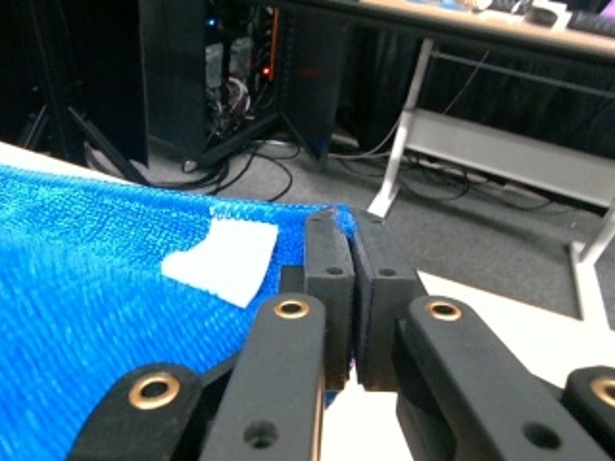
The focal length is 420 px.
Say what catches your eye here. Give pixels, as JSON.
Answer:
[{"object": "white label", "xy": [221, 260]}, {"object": "blue towel", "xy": [37, 317]}]

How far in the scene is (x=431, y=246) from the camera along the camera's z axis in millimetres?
1455

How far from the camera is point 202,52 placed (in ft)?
4.41

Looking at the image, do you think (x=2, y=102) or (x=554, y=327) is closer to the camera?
(x=554, y=327)

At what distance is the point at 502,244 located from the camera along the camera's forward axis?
1509 millimetres

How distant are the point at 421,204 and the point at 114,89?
1.17 meters

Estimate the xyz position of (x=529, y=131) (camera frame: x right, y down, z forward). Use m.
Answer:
(0.888, -0.396, 1.659)

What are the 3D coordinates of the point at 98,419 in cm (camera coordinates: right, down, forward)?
(-2.6, 2.3, 5.1)

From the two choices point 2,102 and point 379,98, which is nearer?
point 2,102

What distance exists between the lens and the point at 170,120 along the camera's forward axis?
150.7cm

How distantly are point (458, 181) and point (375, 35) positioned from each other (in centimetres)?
71.6

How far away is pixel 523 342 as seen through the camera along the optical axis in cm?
31.5

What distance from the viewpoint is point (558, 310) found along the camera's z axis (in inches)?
50.13

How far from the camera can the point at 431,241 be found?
148.1 cm

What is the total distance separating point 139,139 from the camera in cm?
139.8

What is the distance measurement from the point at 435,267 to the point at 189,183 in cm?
93.7

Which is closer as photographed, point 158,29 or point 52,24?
point 52,24

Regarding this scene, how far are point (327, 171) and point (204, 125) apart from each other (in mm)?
560
